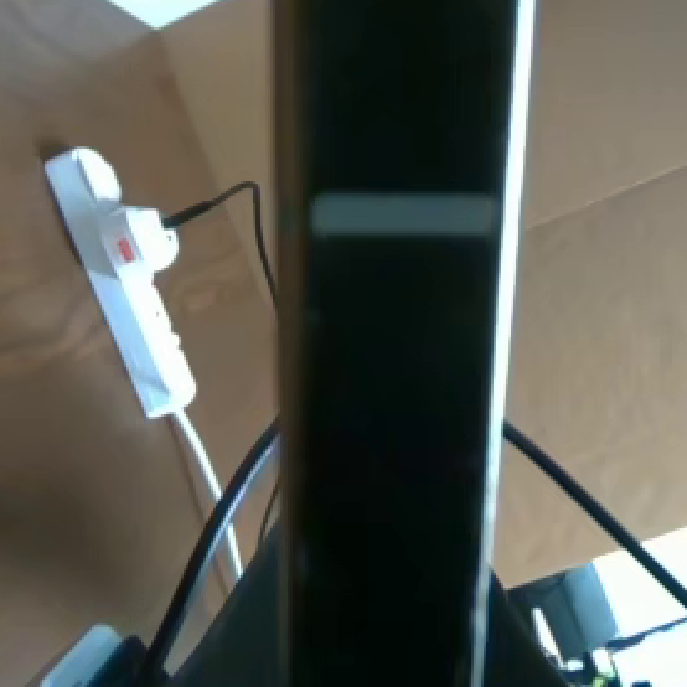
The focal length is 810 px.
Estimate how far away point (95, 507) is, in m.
0.481
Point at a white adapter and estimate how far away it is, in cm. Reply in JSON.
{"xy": [127, 246], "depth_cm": 56.9}
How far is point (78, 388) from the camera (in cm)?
51.3
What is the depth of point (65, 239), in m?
0.574
